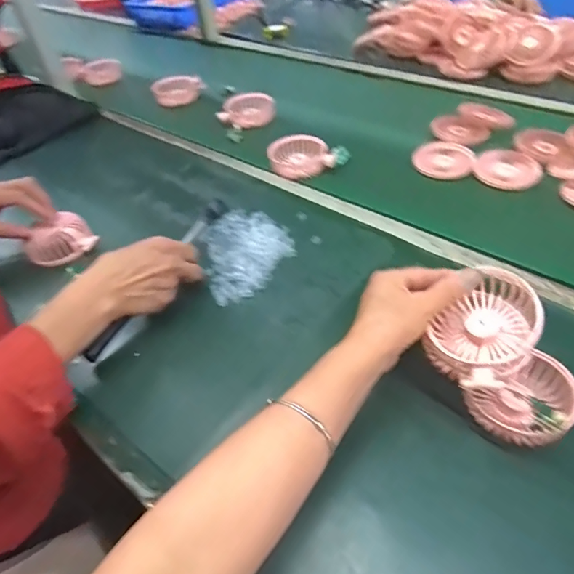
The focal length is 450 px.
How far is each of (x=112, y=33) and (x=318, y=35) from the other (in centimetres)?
71.4

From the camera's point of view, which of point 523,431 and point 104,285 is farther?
point 104,285

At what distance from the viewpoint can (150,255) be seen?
481 mm

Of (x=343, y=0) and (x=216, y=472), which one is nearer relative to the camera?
(x=216, y=472)

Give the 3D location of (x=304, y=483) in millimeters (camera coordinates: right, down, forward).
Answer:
(13, 140, 322)

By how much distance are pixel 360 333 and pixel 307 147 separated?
0.46 meters

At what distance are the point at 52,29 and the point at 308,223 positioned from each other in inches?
51.33

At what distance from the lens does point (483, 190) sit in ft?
2.20

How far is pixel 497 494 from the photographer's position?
1.217 ft

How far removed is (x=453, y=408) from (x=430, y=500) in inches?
3.46

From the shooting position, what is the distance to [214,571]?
0.28 m

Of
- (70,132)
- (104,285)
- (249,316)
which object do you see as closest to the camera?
(104,285)

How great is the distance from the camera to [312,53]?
119.4 centimetres

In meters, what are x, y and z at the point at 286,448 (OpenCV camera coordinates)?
(0.000, 0.114, 0.318)

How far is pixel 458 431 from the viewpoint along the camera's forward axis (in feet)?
1.34

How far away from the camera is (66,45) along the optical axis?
4.737 feet

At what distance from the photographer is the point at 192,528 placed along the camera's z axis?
28.5cm

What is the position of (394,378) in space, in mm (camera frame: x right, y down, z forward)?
(104, 89, 436)

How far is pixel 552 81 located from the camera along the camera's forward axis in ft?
2.81

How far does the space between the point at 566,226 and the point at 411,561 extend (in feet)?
1.64

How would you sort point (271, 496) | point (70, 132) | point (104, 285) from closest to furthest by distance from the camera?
point (271, 496), point (104, 285), point (70, 132)

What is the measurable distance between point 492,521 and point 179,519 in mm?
244

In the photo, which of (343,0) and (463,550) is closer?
(463,550)
